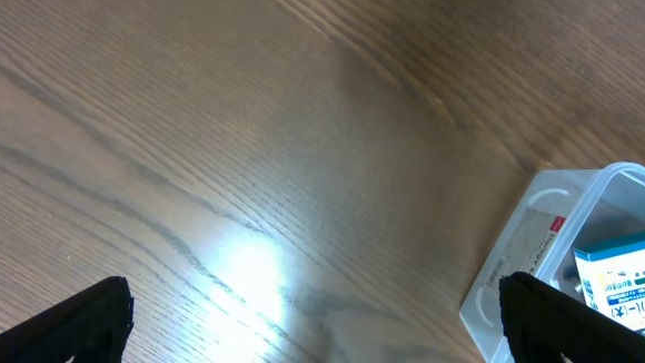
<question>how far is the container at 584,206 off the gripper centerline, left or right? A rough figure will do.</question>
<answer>right: 7 in</answer>
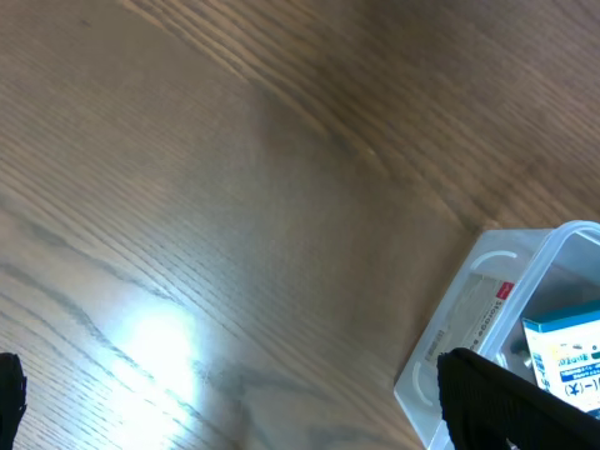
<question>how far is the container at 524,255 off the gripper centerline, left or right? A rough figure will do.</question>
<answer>right: 7 in</answer>
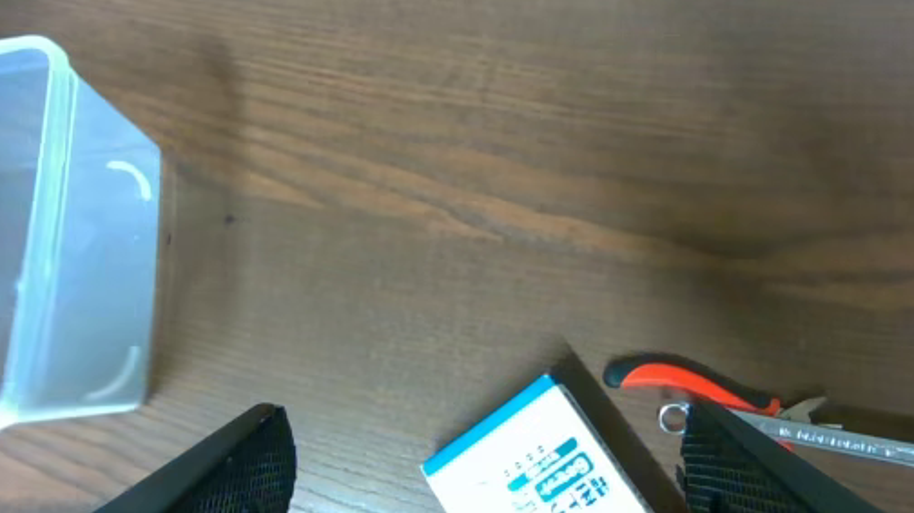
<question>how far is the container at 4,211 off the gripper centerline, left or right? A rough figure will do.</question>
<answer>left: 12 in</answer>
